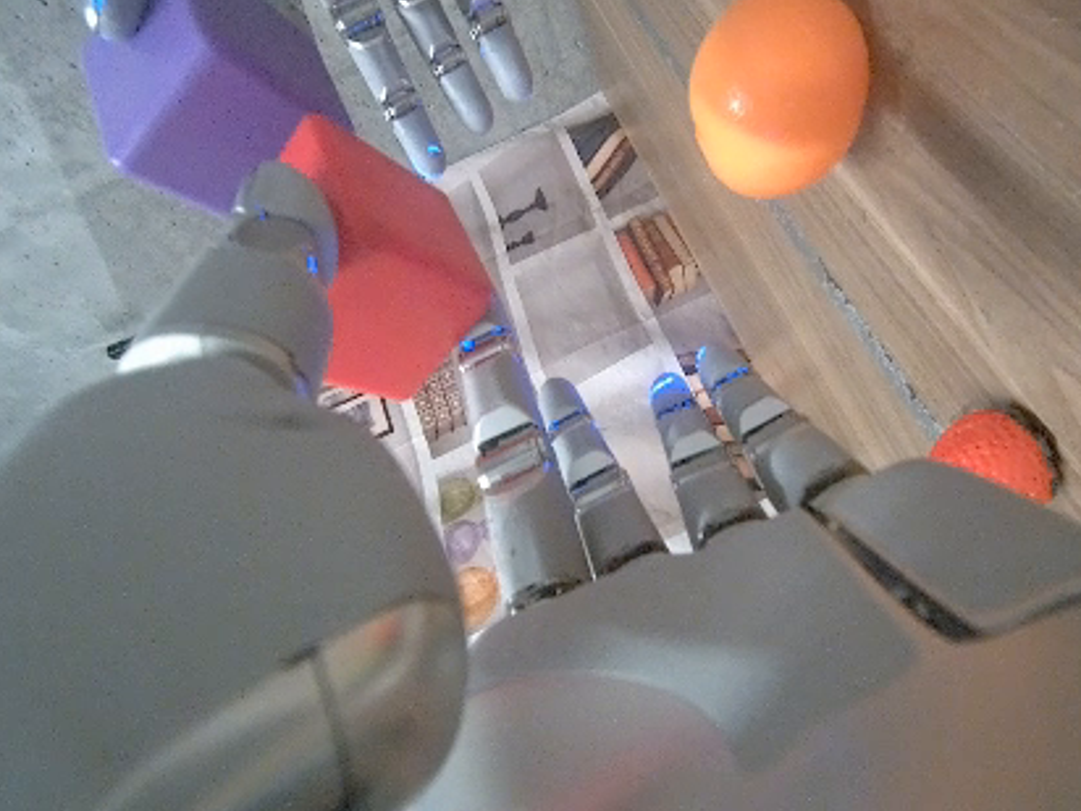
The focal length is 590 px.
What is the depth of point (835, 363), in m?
0.404
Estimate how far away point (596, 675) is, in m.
0.064
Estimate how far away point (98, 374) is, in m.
0.994
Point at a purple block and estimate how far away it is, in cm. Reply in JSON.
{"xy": [208, 87], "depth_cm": 13.1}
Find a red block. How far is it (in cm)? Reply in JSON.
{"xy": [413, 287], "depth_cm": 13.0}
